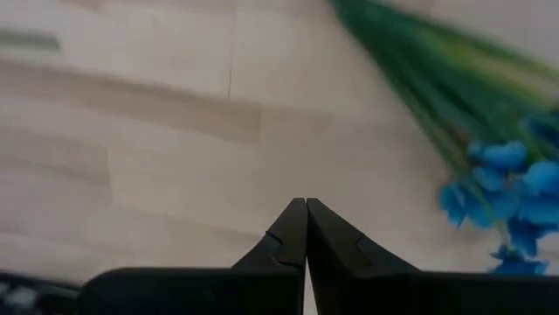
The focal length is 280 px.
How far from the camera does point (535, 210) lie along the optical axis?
0.157m

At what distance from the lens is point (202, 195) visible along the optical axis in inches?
8.04

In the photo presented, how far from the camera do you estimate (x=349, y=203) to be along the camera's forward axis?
0.198 m

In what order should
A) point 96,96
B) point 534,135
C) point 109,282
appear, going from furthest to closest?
point 96,96, point 534,135, point 109,282

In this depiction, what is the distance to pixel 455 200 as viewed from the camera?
0.179 metres

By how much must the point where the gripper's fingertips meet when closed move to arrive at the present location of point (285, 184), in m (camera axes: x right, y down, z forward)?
(-0.007, -0.001, 0.087)

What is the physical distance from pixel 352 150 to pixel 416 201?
60 mm

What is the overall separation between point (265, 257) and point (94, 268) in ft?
0.814

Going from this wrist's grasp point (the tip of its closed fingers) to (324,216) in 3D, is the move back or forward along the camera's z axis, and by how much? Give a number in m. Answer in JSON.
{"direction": "back", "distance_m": 0.023}

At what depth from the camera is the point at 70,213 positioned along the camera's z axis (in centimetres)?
21.9

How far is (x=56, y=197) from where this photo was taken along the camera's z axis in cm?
21.3

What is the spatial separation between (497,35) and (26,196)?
33.3 cm

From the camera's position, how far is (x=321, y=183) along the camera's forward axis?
7.62 inches

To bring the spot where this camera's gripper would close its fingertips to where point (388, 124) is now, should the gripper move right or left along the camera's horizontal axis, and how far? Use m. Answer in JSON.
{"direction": "right", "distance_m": 0.056}

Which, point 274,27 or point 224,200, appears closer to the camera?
point 274,27

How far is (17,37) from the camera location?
6.64 inches

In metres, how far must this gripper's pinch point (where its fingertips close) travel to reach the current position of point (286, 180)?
0.086

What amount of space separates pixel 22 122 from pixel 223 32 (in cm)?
15.3

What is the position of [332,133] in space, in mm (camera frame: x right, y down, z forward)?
(33, -16, 179)

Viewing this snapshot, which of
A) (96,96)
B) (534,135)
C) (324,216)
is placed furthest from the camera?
(96,96)

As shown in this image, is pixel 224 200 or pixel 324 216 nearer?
pixel 324 216

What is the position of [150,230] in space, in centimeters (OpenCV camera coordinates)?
(-10.2, 5.6, 22.0)

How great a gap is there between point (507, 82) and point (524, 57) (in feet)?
0.052

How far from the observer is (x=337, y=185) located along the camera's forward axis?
193mm

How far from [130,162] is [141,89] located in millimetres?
53

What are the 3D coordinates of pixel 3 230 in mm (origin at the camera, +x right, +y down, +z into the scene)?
(-227, 59, 230)
